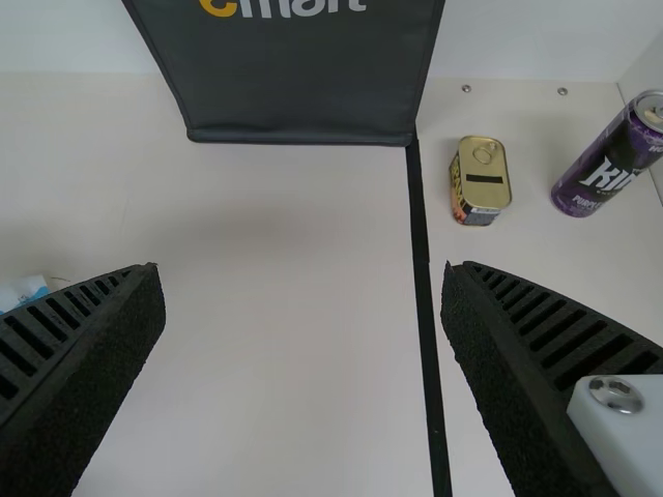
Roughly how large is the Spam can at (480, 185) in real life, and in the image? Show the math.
Physical size ≈ 10.9 cm
Endpoints: (478, 136), (482, 224)
Apparent size = sqrt((482 - 478)^2 + (224 - 136)^2) = 88 px
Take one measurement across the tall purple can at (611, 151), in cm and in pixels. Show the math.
Physical size ≈ 5.3 cm
Endpoints: (597, 138), (637, 174)
Apparent size = sqrt((637 - 597)^2 + (174 - 138)^2) = 54 px
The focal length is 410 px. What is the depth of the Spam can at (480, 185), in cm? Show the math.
Distance from the camera = focal length * physical size / apparent size = 410 * 10.9 / 88 = 50.8 cm
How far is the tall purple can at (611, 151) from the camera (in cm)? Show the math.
Distance from the camera = focal length * physical size / apparent size = 410 * 5.3 / 54 = 40.2 cm
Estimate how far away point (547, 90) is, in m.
0.597
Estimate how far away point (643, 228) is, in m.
0.501
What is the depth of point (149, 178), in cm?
51.8
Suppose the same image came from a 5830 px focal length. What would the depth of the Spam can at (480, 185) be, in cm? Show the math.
Distance from the camera = focal length * physical size / apparent size = 5830 * 10.9 / 88 = 722.1 cm
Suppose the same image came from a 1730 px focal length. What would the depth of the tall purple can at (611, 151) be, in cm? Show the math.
Distance from the camera = focal length * physical size / apparent size = 1730 * 5.3 / 54 = 169.8 cm
